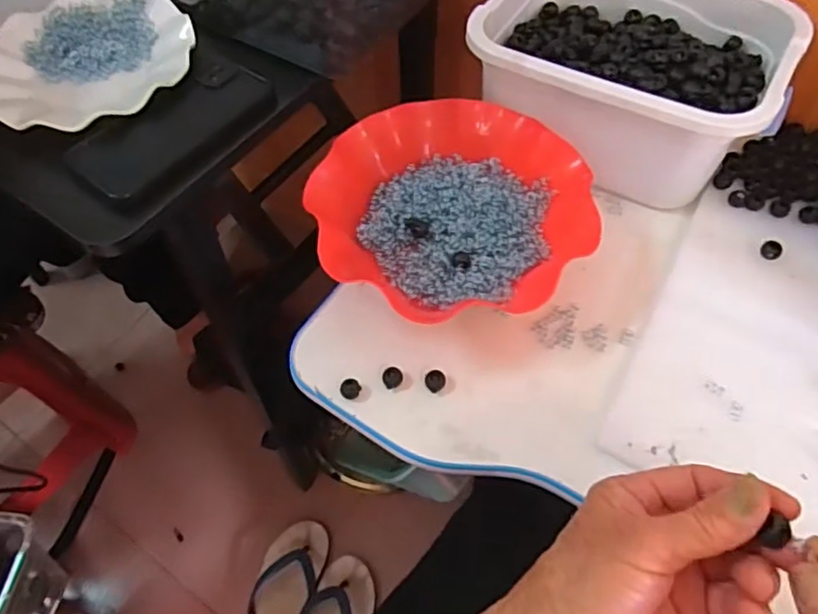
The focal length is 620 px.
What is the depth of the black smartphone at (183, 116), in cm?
49.6
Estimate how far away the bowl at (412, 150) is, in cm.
52.1
